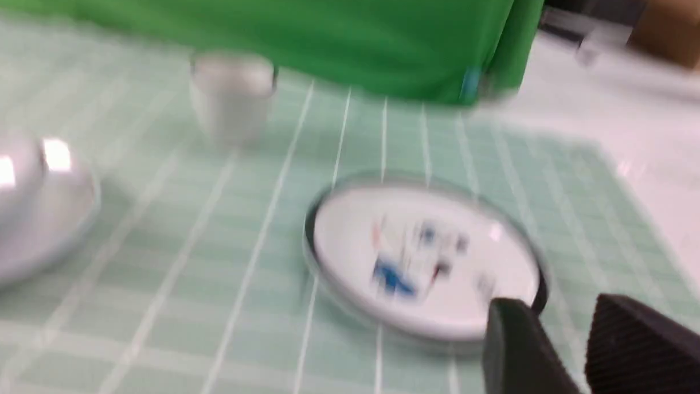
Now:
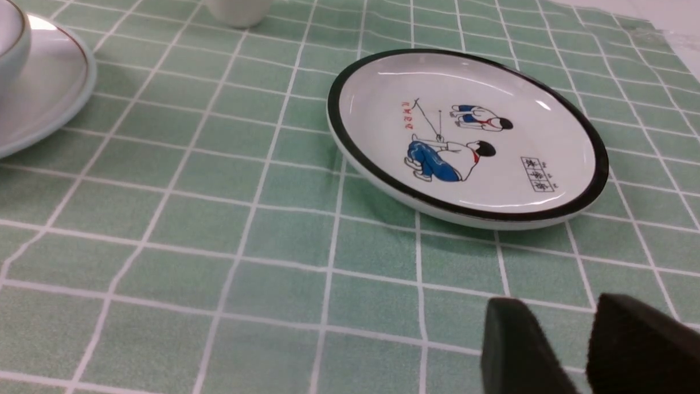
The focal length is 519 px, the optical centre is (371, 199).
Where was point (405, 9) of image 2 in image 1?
[379, 128]
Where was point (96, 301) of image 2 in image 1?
out of view
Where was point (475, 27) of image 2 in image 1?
[440, 148]
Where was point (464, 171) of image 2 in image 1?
[422, 291]
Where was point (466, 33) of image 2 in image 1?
[432, 154]
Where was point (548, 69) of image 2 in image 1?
[504, 190]
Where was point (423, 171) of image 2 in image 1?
[385, 290]
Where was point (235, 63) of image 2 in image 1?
[223, 182]
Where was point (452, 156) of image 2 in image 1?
[412, 275]
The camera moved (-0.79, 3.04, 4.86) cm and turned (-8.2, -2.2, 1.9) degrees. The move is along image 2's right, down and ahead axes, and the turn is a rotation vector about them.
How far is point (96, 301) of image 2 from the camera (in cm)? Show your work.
Same point in image 1: out of view, so can't triangulate
Estimated depth ≈ 24.1 cm
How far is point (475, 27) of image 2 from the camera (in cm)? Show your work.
Same point in image 1: (440, 148)
Lens distortion: small
Without the rotation = (440, 148) rotated by (8.2, 2.2, -1.9) degrees = (459, 68)
Disparity in y = 68 - 27 = 41 px
Pixels from centre = 68 - 199 = -131 px
Depth = (focal length × move down - pixels from centre × move ahead) / disparity = (519 × 3.04 - (-131) × 4.86) / 41 = (1577.76 - (-636.66)) / 41 = 2214.42 / 41 = 54.0 cm
